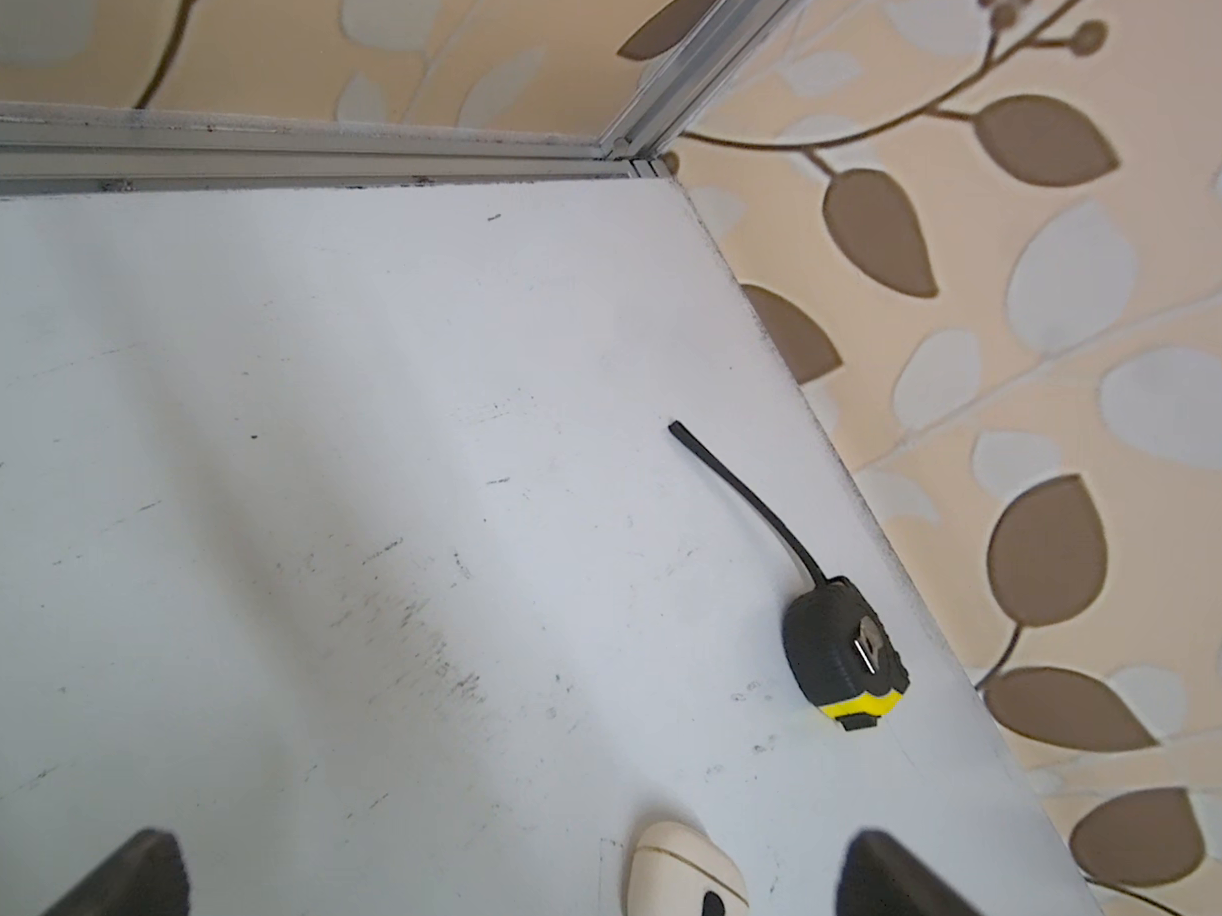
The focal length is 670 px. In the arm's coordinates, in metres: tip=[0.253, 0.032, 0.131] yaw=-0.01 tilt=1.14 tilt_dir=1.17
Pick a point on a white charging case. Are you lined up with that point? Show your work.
White charging case: at (687, 901)
Spot straight below the gripper: (223, 889)
Gap right in the picture ≈ 0.162 m
Gap up in the picture ≈ -0.001 m
Picture right, in the arm's axes = (cos(yaw), sin(yaw)) = (cos(-0.01), sin(-0.01)) = (1.000, -0.010)
Picture up, in the arm's axes = (-sin(yaw), cos(yaw)) = (0.010, 1.000)
Move = gap right × picture right + gap up × picture up = 0.162 × (1.000, -0.010) + (-0.001) × (0.010, 1.000) = (0.162, -0.003) m
New position = tip + move = (0.253, 0.032) + (0.162, -0.003) = (0.415, 0.029) m
Distance to move = √(0.162² + (-0.003)²) = 0.162 m
Lined up (within 0.02 m)? 0.162 ≥ 0.02, so no
